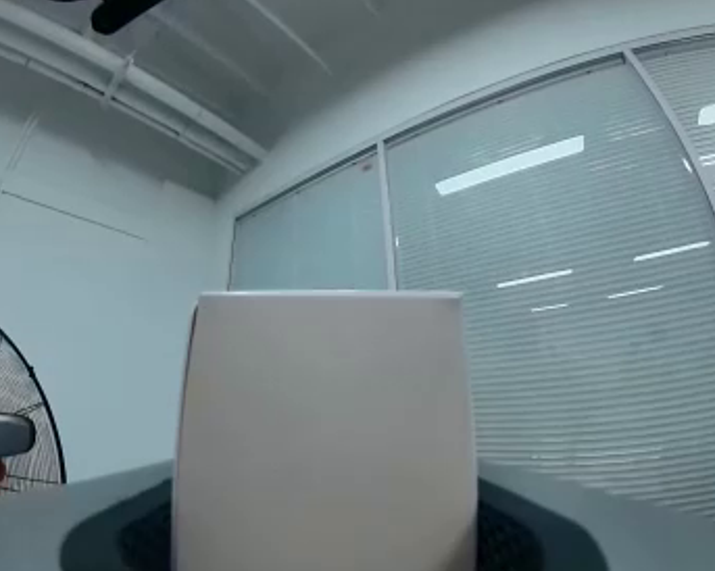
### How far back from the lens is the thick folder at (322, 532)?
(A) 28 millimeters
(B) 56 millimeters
(B)

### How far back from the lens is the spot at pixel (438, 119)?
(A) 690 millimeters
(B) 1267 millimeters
(B)

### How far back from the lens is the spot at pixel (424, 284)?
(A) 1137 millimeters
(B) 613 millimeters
(A)

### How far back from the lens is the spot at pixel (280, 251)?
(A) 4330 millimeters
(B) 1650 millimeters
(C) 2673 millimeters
(B)

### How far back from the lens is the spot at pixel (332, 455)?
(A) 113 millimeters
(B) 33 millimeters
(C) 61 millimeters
(C)

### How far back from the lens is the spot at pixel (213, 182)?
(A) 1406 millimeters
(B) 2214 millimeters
(B)

